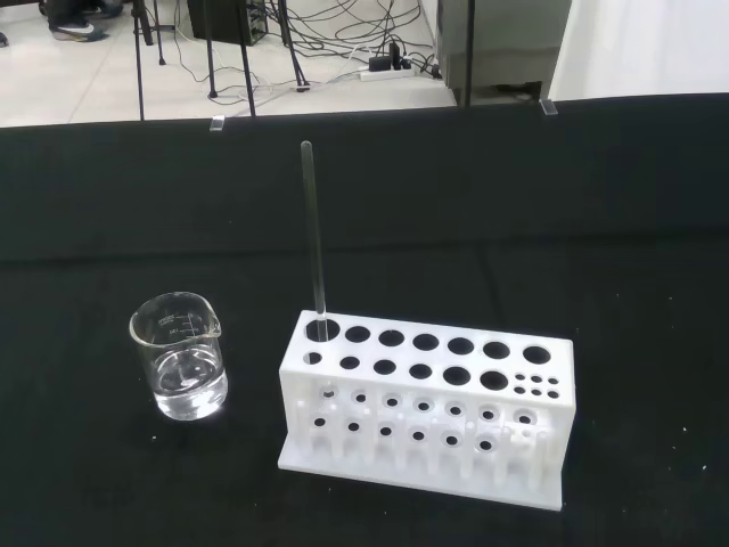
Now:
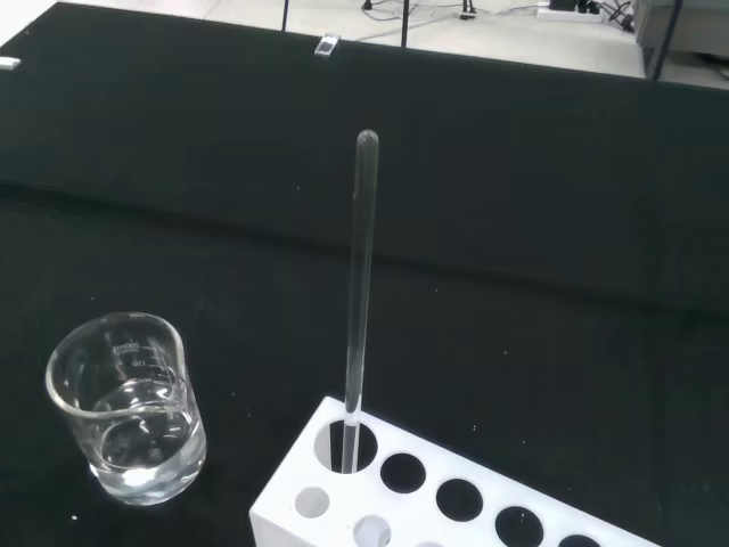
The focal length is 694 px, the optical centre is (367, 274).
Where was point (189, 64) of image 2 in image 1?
[116, 155]
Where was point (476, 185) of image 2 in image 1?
[353, 194]
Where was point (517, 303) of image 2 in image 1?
[399, 258]
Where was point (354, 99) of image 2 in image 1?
[251, 156]
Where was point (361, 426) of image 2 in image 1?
[327, 320]
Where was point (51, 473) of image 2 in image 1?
[127, 419]
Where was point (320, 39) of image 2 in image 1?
[211, 119]
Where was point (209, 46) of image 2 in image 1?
[126, 139]
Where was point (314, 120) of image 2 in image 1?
[226, 175]
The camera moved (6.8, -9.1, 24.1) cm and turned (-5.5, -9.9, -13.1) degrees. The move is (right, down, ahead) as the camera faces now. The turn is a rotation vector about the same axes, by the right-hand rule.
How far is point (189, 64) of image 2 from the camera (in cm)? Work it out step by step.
In image 1: (116, 155)
Lens distortion: small
With the camera's turn undone = (116, 155) rotated by (5.5, 9.9, 13.1) degrees = (279, 52)
Disparity in x = 279 - 189 = 90 px
Pixels from centre = 279 - 367 = -88 px
Depth = (focal length × move right - pixels from centre × move ahead) / disparity = (694 × 6.8 - (-88) × 24.1) / 90 = (4719.2 - (-2120.8)) / 90 = 6840 / 90 = 76.0 cm
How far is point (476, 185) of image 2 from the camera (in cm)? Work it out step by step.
In image 1: (353, 194)
Lens distortion: small
With the camera's turn undone = (353, 194) rotated by (5.5, 9.9, 13.1) degrees = (500, 137)
Disparity in y = 137 - 185 = -48 px
Pixels from centre = 137 - 274 = -137 px
Depth = (focal length × move down - pixels from centre × move ahead) / disparity = (694 × (-9.1) - (-137) × 24.1) / (-48) = (-6315.4 - (-3301.7)) / (-48) = -3013.7 / (-48) = 62.8 cm
